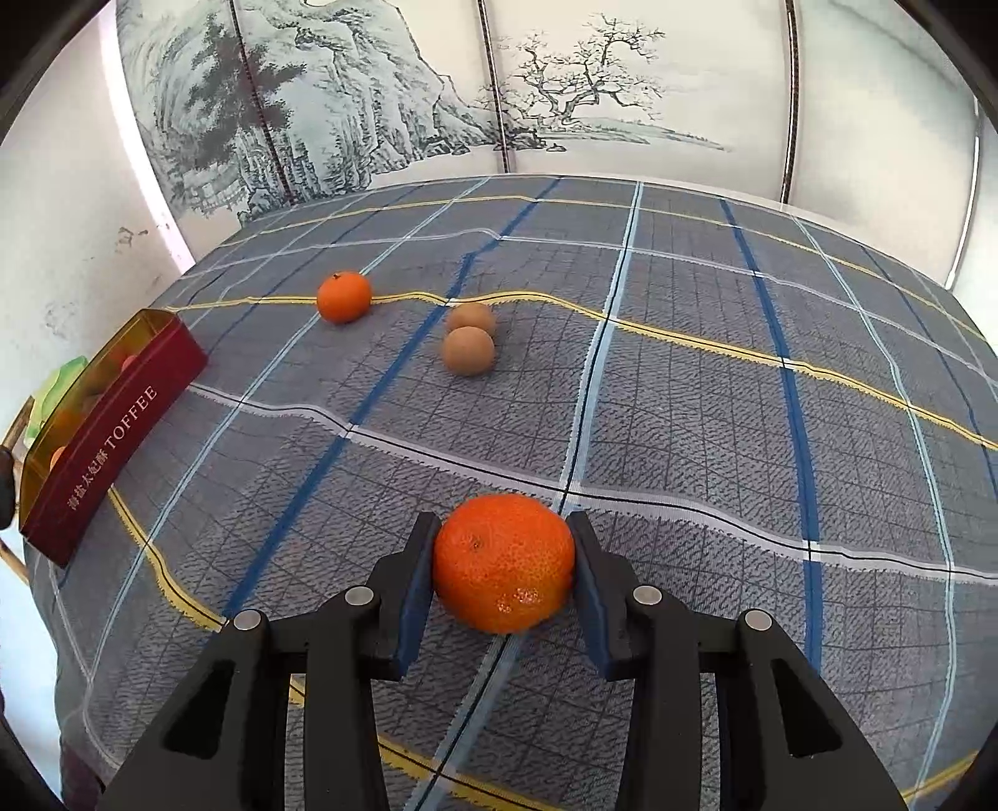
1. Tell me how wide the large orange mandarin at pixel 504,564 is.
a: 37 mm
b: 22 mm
a
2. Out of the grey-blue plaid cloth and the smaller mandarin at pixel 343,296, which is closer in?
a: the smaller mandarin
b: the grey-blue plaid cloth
b
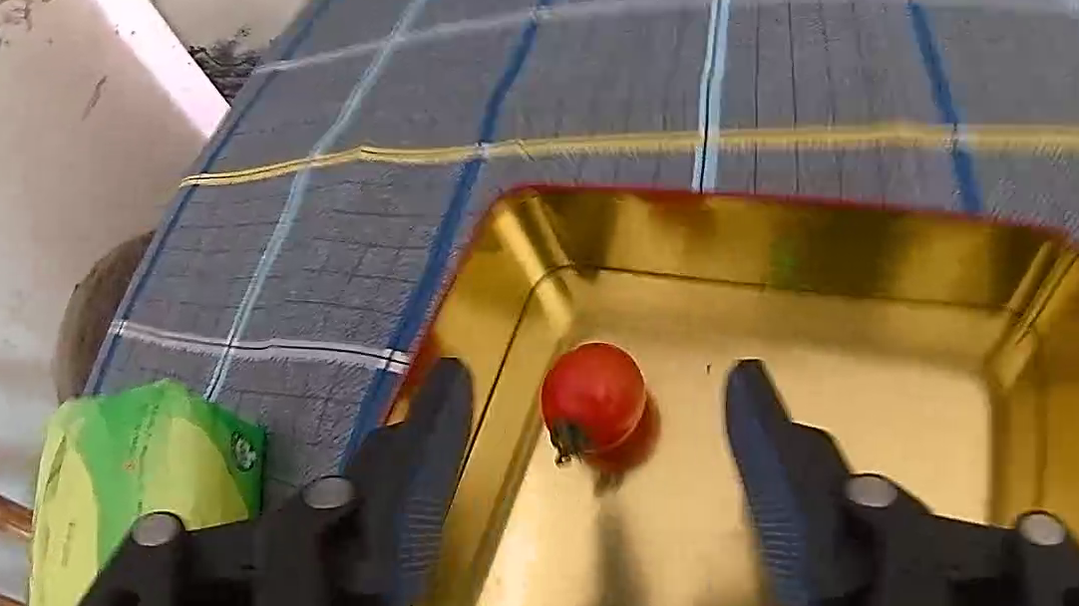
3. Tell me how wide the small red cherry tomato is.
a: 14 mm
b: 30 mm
b
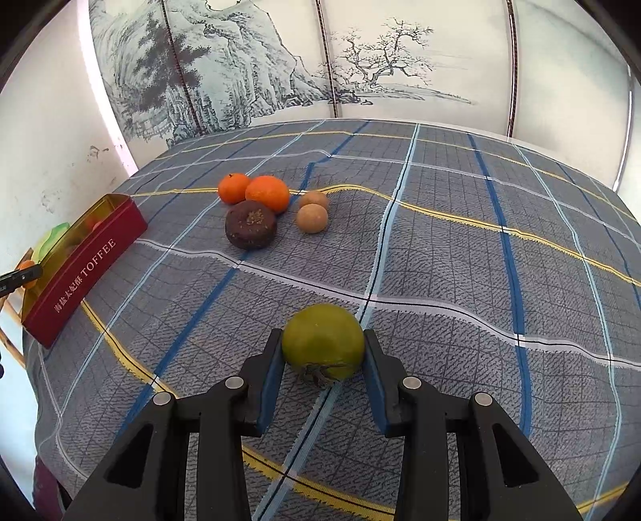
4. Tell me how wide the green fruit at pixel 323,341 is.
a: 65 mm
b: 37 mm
b
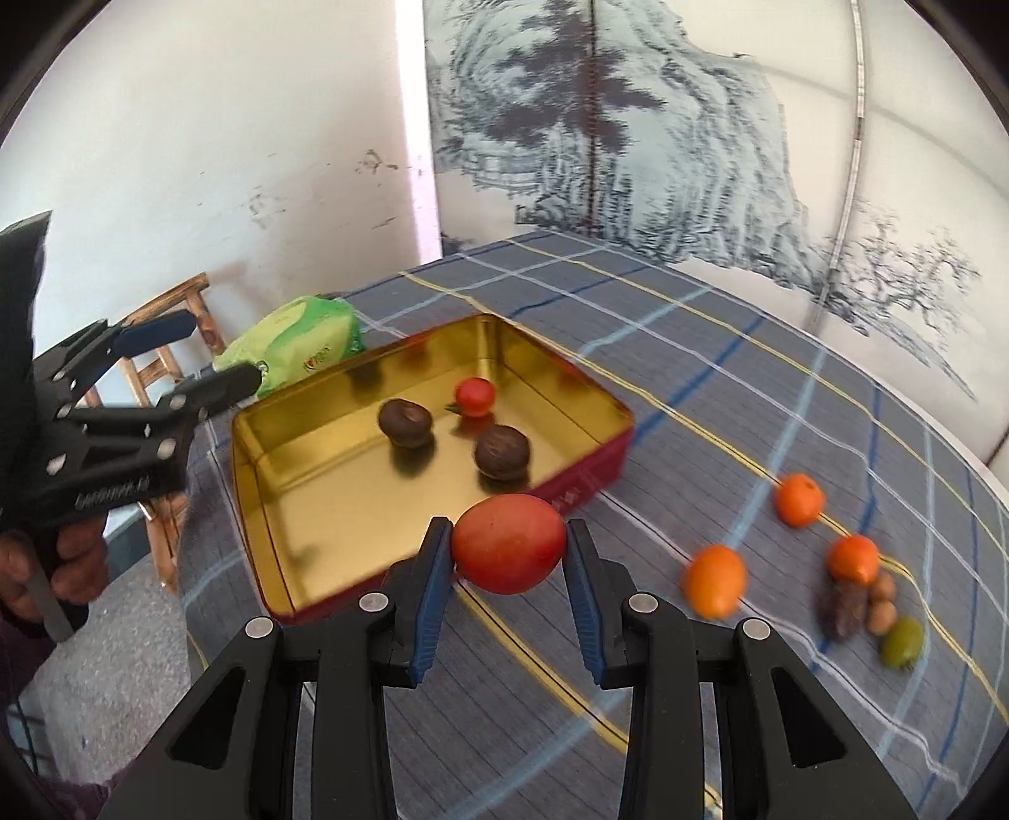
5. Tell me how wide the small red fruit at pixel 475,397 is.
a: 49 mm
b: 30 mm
b
